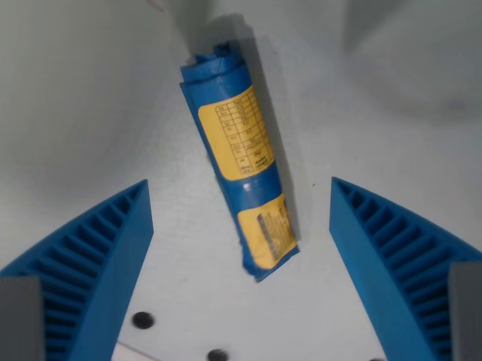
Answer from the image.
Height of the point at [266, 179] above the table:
0.026m
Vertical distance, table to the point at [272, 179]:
0.024m
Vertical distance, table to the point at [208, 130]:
0.023m
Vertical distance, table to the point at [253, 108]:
0.024m
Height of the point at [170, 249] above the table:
0.000m
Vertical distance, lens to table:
0.266m
